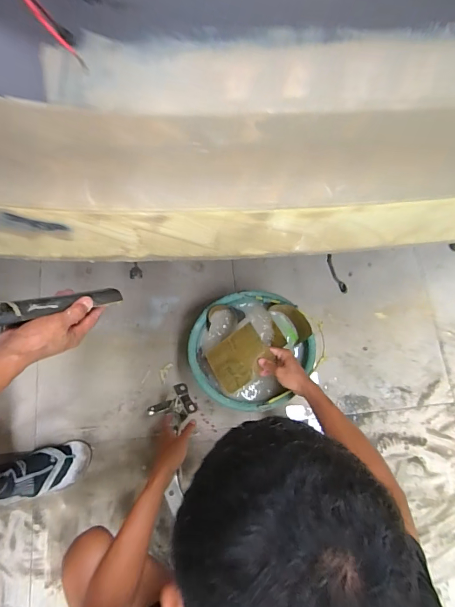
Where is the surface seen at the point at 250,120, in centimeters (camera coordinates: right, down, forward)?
(1.7, -13.5, 27.1)

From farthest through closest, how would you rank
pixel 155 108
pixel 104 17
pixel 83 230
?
pixel 83 230 > pixel 155 108 > pixel 104 17

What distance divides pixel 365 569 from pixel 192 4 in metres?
0.356

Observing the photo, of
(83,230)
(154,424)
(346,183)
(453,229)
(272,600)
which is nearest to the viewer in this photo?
(272,600)

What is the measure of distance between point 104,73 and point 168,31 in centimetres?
5.1

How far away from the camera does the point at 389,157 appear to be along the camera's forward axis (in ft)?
1.044

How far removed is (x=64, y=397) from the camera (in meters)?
1.052

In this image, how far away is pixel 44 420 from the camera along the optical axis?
1029mm

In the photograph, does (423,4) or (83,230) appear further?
(83,230)

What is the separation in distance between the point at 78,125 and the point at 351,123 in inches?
8.04

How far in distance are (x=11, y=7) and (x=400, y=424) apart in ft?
3.814

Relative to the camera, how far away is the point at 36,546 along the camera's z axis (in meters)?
0.946

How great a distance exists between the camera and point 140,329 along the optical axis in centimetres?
110.5

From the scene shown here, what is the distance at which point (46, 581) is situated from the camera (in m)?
0.921

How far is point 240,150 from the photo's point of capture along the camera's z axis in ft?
0.982

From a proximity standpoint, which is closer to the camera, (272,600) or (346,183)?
(272,600)

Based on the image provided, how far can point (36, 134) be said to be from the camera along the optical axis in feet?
0.913

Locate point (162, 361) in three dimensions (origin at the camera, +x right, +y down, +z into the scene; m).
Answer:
(-0.192, 0.170, 1.083)

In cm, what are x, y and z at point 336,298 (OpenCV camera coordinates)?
(33.2, -1.5, 111.7)

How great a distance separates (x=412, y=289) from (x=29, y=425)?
1.201 metres

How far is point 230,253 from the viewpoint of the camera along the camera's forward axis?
475mm

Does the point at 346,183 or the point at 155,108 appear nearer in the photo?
the point at 155,108

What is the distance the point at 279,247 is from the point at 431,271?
0.896 meters
